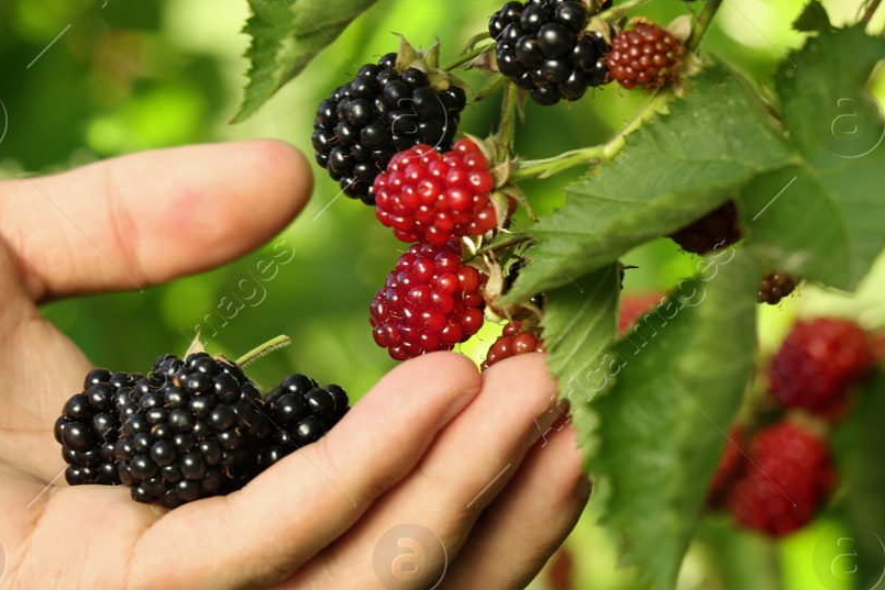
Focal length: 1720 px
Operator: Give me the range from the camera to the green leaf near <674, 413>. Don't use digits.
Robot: three hundred eleven millimetres
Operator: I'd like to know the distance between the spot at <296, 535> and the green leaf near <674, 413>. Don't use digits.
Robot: one hundred twelve millimetres
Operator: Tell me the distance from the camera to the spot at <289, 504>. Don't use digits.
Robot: three hundred ninety-seven millimetres
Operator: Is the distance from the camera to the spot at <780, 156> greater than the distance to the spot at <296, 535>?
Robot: no
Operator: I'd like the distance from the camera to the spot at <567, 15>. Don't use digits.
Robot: three hundred forty-nine millimetres
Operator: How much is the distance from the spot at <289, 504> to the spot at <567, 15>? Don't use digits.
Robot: one hundred twenty-six millimetres
